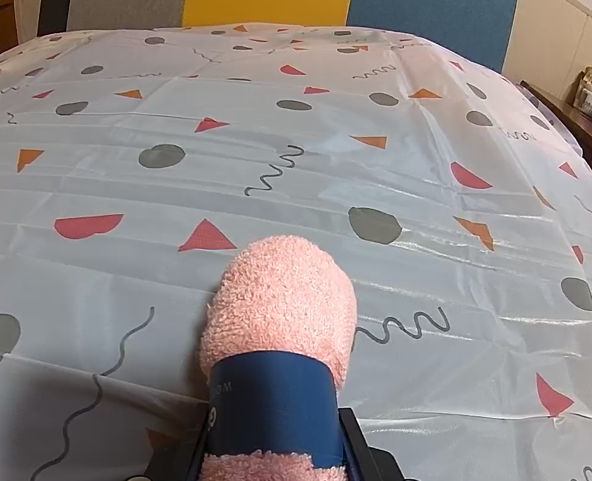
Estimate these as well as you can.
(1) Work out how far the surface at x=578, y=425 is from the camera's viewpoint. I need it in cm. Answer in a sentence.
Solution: The camera is separated from the surface at x=578, y=425 by 12.6cm.
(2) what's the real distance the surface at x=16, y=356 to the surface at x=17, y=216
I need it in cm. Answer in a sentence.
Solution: In the real scene, the surface at x=16, y=356 and the surface at x=17, y=216 are separated by 9.8cm, point to point.
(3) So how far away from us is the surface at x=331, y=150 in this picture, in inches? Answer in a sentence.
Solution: The depth of the surface at x=331, y=150 is 10.4in.
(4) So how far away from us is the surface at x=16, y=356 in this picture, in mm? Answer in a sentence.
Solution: Looking through the camera, the surface at x=16, y=356 is about 110mm away.
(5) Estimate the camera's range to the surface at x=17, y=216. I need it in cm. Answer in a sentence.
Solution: The surface at x=17, y=216 sits 17.0cm from the camera.
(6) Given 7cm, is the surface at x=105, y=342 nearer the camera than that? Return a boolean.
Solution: false
